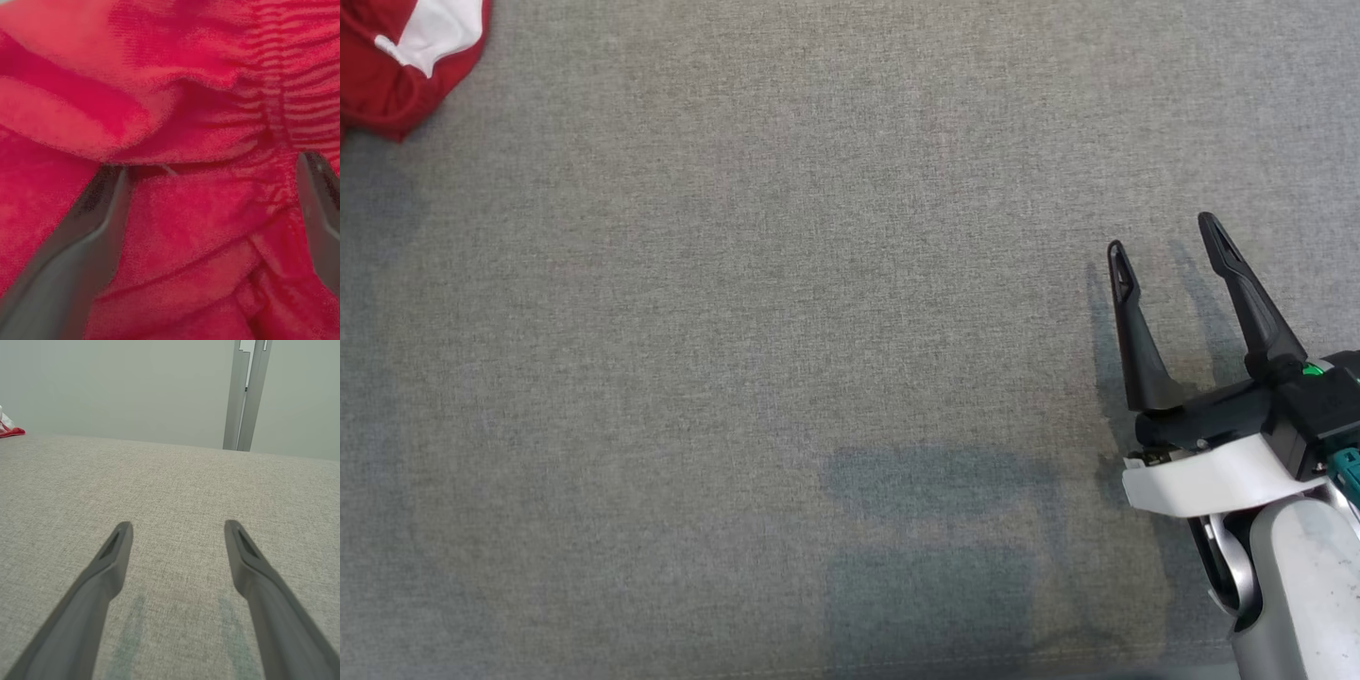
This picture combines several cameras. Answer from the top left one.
1. Estimate the camera's range to the spot at (x=81, y=275). Give it in inches. Roughly is fine.
3 in
2. is the camera less than 7 in away from the spot at (x=86, y=213)
Write 1 for yes and 0 for no.
1
3. How much distance lies between the spot at (x=331, y=182) and the spot at (x=86, y=213), point to point (inches)? Roughly is fine.
2 in
4. What distance separates the spot at (x=331, y=182) from the camera (inches)? Roughly is fine.
3 in
5. Is the separation between the spot at (x=83, y=258) and the camera under 6 in? Write 1 for yes and 0 for no.
1
